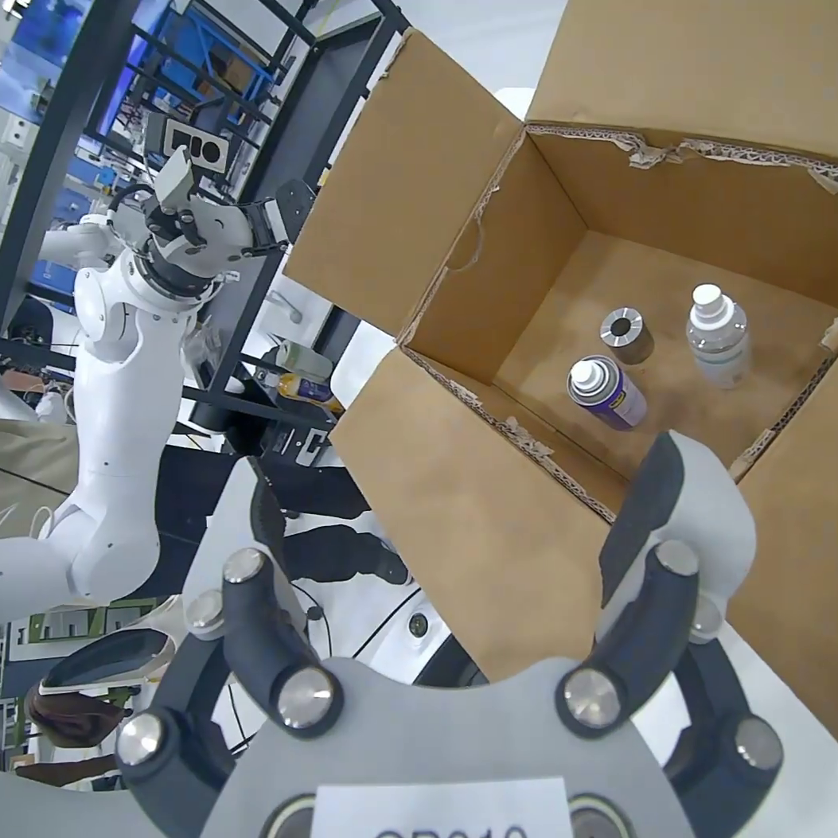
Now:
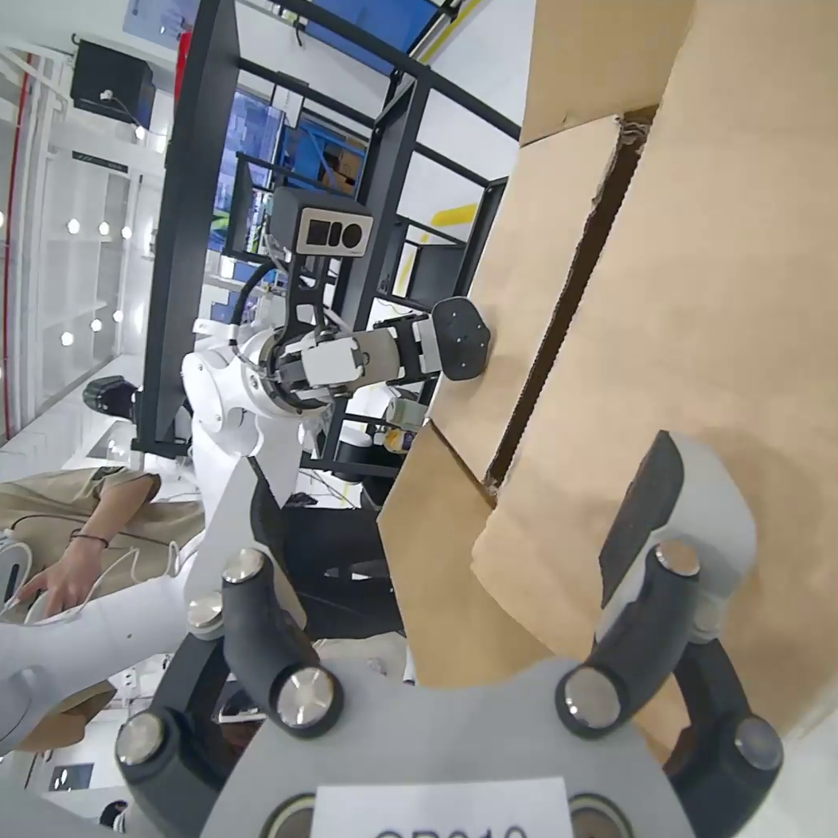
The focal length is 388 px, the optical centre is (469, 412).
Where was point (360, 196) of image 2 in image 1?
[278, 122]
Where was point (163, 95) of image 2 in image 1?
out of view
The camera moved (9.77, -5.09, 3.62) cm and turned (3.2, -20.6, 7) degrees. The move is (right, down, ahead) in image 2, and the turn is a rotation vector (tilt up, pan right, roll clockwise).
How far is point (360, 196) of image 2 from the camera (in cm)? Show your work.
Same point in image 1: (278, 122)
Lens distortion: too large to triangulate
Depth ≈ 94.5 cm
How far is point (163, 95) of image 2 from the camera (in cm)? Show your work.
Same point in image 1: out of view, so can't triangulate
Depth ≈ 278.9 cm
